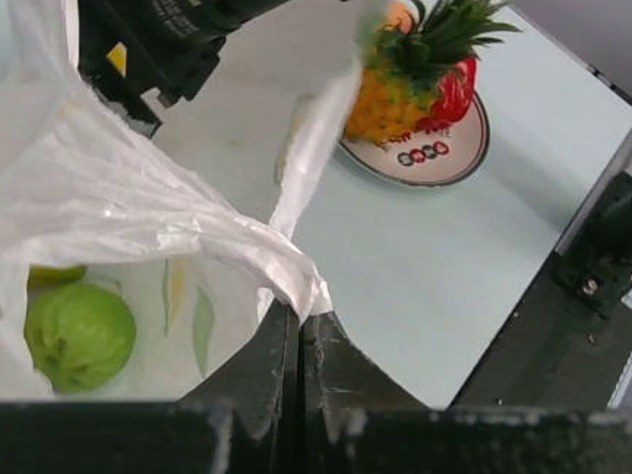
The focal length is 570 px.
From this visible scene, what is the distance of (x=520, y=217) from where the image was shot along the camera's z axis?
24.39 inches

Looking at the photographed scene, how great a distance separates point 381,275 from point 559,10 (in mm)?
542

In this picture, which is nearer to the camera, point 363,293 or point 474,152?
point 363,293

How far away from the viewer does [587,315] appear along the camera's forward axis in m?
0.58

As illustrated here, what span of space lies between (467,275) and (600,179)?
0.817 feet

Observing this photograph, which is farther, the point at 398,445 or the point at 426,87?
the point at 426,87

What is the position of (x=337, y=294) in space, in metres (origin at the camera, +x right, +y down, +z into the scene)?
(0.017, 0.050, 0.510)

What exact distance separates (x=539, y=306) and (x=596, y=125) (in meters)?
0.29

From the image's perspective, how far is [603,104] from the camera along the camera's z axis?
29.55 inches

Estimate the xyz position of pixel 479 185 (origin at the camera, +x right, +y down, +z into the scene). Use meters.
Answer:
(0.175, -0.057, 0.621)

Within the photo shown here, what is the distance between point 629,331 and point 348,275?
1.005 feet

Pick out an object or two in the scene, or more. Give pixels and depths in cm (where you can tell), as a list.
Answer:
- plastic bag (100,195)
- green lumpy fruit (79,337)
- plate (457,154): 61.8 cm
- pineapple (413,87): 50.5 cm

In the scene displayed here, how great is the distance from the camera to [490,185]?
62.7 cm

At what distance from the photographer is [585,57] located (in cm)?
83.9

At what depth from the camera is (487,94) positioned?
0.69 metres

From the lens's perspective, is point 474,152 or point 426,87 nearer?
point 426,87

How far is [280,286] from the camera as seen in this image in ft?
0.43

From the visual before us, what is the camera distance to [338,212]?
0.55 meters
